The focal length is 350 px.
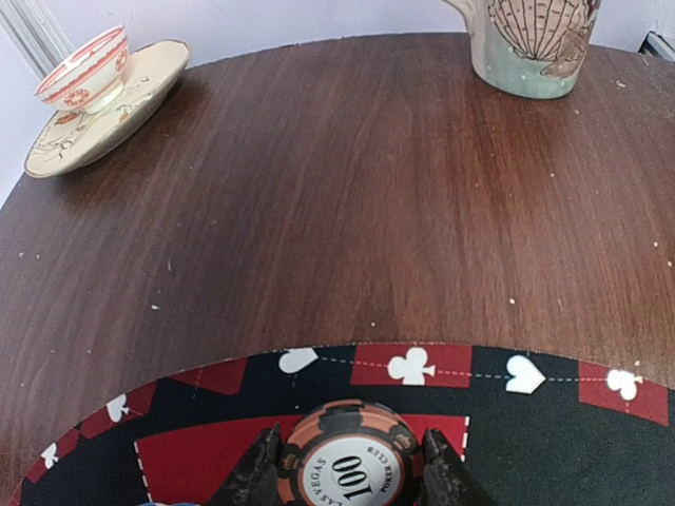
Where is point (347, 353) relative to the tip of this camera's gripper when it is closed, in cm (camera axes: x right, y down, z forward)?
(-0.1, -2.0, 3.4)

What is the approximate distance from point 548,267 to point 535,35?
129mm

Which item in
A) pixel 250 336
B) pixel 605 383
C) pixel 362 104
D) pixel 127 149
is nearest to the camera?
pixel 605 383

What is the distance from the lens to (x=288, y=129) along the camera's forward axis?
8.05 inches

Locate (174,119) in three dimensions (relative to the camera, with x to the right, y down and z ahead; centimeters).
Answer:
(-13.8, -11.5, 24.5)

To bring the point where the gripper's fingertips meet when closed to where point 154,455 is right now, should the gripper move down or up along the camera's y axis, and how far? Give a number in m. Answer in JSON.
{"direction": "down", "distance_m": 0.026}

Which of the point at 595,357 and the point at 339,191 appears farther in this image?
the point at 339,191

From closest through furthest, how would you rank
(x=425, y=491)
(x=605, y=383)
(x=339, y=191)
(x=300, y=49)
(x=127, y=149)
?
1. (x=425, y=491)
2. (x=605, y=383)
3. (x=339, y=191)
4. (x=127, y=149)
5. (x=300, y=49)

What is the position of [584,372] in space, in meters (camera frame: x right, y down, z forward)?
(0.087, 0.040, 0.106)

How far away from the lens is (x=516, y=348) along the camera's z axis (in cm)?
11.8

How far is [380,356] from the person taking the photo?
0.124 m

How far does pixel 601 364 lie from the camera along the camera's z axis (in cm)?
10.7

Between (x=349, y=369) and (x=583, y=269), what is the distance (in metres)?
0.105

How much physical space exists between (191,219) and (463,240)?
0.460 feet

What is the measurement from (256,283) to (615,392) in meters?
0.153

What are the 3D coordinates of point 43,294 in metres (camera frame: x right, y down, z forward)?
(-0.206, 0.021, 0.180)

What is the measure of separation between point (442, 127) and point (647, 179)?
0.398 ft

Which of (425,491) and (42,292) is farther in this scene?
(42,292)

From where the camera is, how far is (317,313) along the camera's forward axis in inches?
5.51

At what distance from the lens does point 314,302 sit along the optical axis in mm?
143

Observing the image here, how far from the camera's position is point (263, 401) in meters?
0.123

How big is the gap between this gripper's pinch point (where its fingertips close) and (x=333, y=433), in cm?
1.5

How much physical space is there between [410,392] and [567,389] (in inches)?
2.27

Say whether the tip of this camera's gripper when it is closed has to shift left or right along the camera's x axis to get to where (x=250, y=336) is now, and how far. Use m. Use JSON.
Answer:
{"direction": "left", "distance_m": 0.041}

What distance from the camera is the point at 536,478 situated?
0.302 feet

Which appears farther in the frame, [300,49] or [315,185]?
[300,49]

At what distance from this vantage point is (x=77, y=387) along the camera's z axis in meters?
0.140
